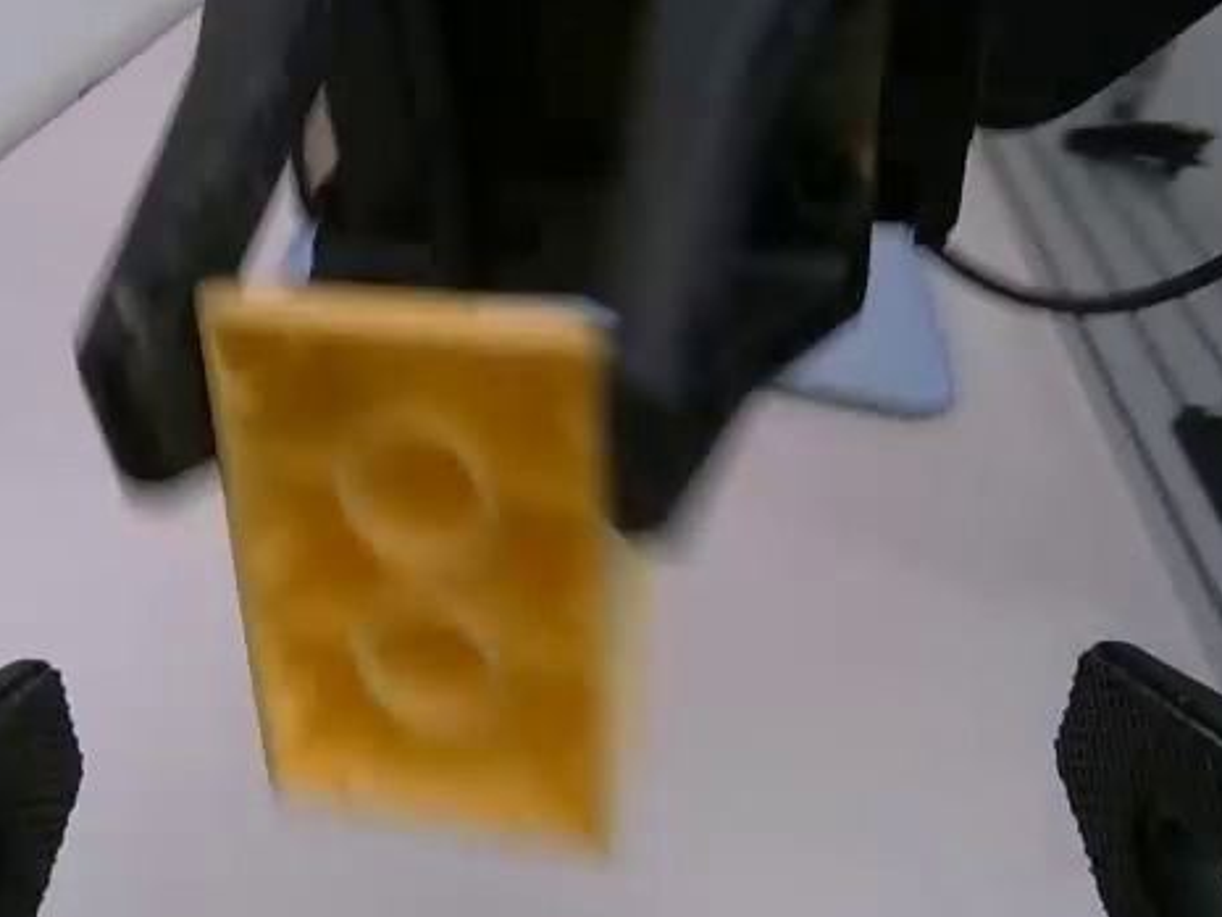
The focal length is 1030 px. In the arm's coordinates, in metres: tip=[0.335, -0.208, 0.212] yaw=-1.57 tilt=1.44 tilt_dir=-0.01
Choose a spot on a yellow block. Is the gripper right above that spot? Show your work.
Yellow block: pixel (321, 579)
Going straight down, the gripper lands at: (569, 710)
Offset right in the picture ≈ -0.020 m
Offset up in the picture ≈ -0.005 m (measured parallel to the ground, though from here the point appears above the landing spot)
Picture right, in the arm's axes = (cos(yaw), sin(yaw)) = (cos(-1.57), sin(-1.57)) = (0.001, -1.000)
Picture up, in the arm's axes = (-sin(yaw), cos(yaw)) = (1.000, 0.001)
Move = offset right · picture right + offset up · picture up = -0.020 · (0.001, -1.000) + (-0.005) · (1.000, 0.001) = (-0.005, 0.020) m
Goal = tip + move = (0.335, -0.208) + (-0.005, 0.020) = (0.330, -0.188) m
Length of the move = √((-0.005)² + 0.020²) = 0.021 m
Lined up (within 0.02 m)? 0.021 ≥ 0.02, so no
